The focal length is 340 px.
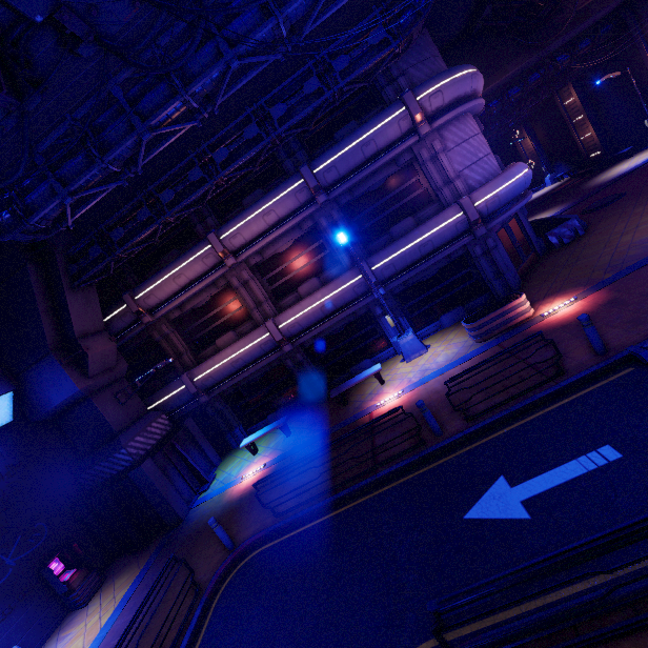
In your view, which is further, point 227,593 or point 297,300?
point 297,300

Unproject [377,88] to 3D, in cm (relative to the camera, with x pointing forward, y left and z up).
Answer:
(1397, -222, 982)

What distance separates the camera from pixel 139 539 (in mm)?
13458

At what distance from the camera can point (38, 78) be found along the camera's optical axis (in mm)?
6996

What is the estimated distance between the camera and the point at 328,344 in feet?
54.9

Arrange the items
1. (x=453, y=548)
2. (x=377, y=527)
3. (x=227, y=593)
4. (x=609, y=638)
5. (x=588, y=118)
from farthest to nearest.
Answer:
(x=588, y=118), (x=227, y=593), (x=377, y=527), (x=453, y=548), (x=609, y=638)

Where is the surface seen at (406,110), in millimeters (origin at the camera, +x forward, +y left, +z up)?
(13136, -3241, 8363)

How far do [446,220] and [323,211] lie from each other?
526 centimetres

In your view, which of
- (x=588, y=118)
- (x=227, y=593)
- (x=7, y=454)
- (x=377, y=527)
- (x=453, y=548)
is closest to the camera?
(x=453, y=548)

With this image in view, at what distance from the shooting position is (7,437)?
13.1 metres

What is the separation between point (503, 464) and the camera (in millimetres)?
7110

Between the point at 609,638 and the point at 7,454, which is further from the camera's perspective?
the point at 7,454

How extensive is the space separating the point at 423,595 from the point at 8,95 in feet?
39.7

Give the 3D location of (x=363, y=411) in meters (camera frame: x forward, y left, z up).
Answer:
(12.74, -1.49, -3.31)

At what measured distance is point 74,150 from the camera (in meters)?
8.24

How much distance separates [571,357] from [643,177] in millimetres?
18380

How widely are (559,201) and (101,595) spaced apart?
3552cm

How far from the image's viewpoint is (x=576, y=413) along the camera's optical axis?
718 centimetres

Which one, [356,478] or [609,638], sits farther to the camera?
[356,478]

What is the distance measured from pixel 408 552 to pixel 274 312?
11471 mm

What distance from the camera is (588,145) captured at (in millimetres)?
29675

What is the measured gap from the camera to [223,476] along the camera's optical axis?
15.2 m

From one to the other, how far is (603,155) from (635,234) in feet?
73.4
